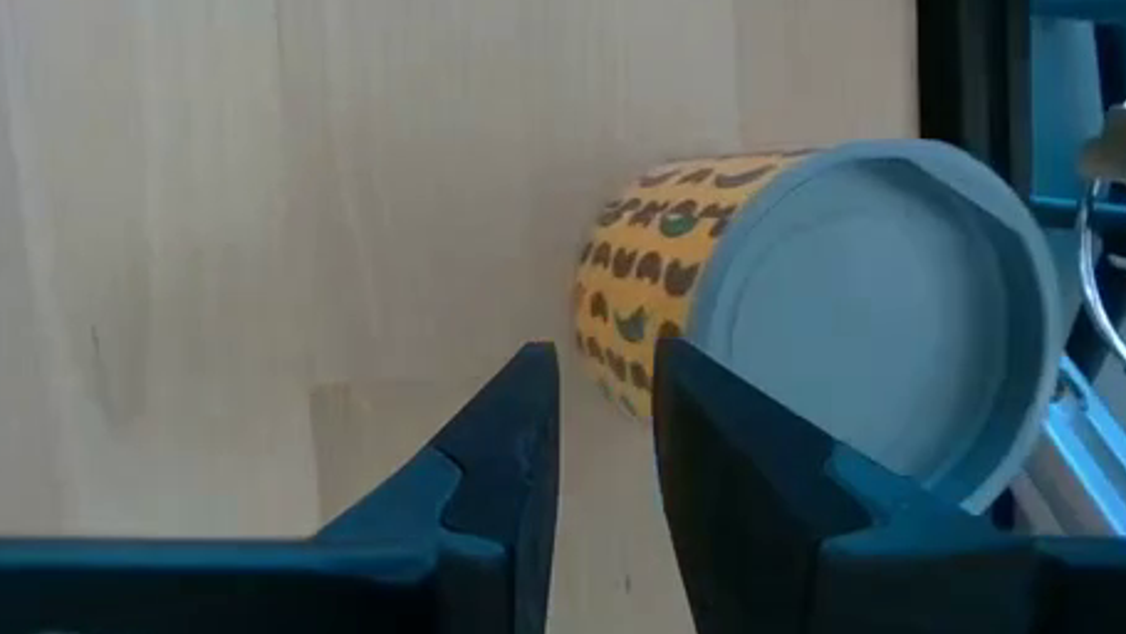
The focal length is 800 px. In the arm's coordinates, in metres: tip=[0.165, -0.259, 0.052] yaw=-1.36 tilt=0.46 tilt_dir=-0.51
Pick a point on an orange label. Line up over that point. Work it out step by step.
Orange label: pixel (657, 258)
Going straight down, the gripper lands at: (479, 324)
Offset right in the picture ≈ 0.019 m
Offset up in the picture ≈ 0.015 m
Picture right, in the arm's axes = (cos(yaw), sin(yaw)) = (cos(-1.36), sin(-1.36)) = (0.209, -0.978)
Picture up, in the arm's axes = (-sin(yaw), cos(yaw)) = (0.978, 0.209)
Move = offset right × picture right + offset up × picture up = 0.019 × (0.209, -0.978) + 0.015 × (0.978, 0.209) = (0.019, -0.015) m
Target = tip + move = (0.165, -0.259) + (0.019, -0.015) = (0.184, -0.274) m
Length of the move = √(0.019² + (-0.015)²) = 0.024 m
Lined up already (within 0.02 m)? 0.024 ≥ 0.02, so no
